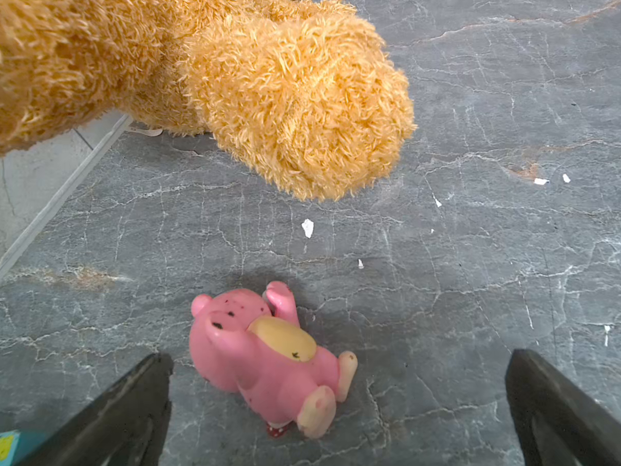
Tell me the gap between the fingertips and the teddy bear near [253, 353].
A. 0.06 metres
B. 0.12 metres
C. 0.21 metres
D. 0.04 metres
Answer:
D. 0.04 metres
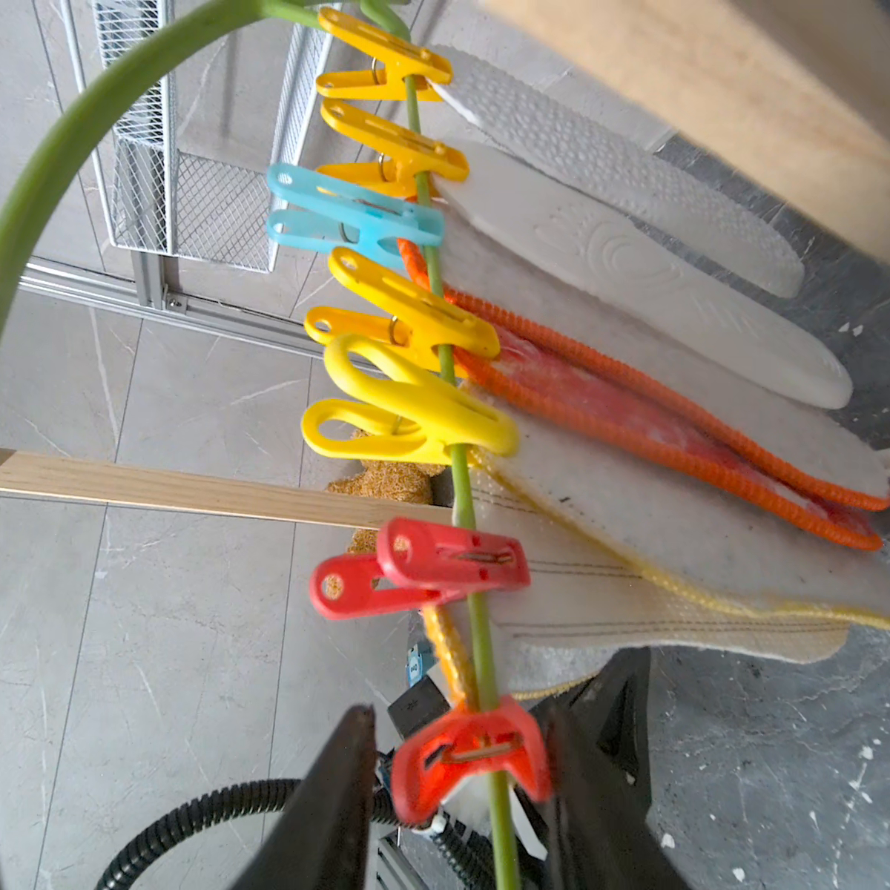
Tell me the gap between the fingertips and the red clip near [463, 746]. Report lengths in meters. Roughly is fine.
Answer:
0.01 metres
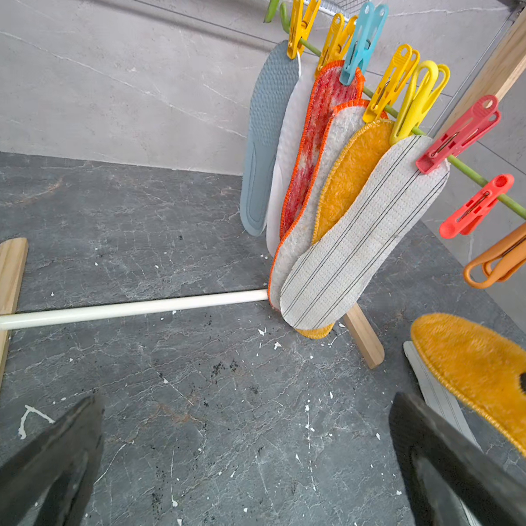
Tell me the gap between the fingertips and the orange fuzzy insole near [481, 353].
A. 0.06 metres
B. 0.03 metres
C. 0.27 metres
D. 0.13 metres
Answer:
C. 0.27 metres
